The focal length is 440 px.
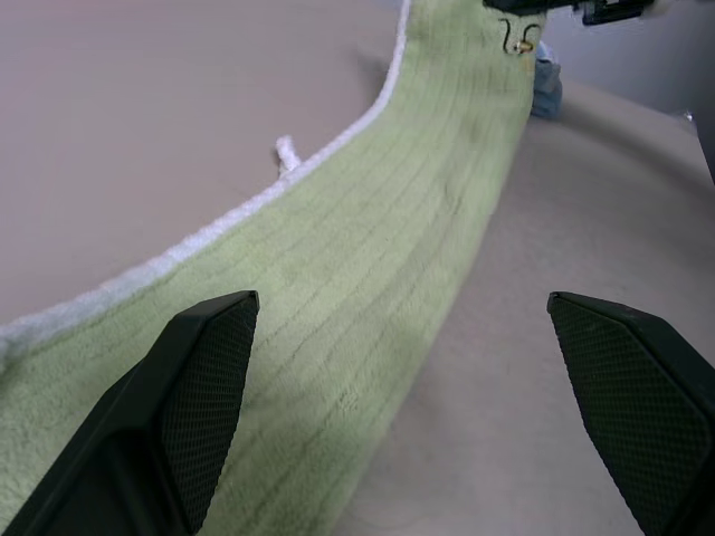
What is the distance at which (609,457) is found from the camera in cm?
7.9

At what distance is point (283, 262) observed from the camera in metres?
0.194

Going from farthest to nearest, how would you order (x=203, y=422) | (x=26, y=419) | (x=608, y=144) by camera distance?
(x=608, y=144), (x=26, y=419), (x=203, y=422)

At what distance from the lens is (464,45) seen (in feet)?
1.129

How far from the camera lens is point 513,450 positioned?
16.5 cm

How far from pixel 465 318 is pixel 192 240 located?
0.425 ft

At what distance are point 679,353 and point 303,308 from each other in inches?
5.19

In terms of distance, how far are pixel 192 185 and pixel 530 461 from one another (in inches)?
7.96

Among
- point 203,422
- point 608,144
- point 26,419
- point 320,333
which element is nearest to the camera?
point 203,422

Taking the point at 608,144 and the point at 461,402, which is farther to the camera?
the point at 608,144

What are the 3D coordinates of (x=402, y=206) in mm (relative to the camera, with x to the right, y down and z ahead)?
(25, -35, 243)

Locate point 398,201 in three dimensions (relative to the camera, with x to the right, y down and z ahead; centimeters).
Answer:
(2.3, -3.8, 24.6)

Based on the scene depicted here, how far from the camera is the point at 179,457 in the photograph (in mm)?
63

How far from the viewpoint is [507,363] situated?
194mm

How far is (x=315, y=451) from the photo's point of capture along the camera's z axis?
0.141 meters

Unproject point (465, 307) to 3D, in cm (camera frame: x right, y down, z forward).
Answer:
(5.2, 1.8, 21.3)

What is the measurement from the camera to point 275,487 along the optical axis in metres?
0.129

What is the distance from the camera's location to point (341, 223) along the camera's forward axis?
0.725ft

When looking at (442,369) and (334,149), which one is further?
(334,149)

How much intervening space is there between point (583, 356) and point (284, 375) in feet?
0.323

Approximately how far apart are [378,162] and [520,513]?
19.6cm

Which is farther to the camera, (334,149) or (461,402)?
(334,149)

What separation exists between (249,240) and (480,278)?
119mm
